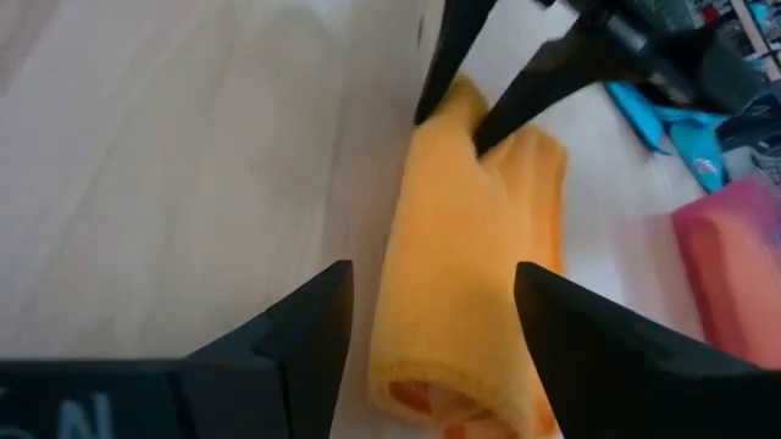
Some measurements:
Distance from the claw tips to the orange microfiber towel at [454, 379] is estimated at 2.8 cm.
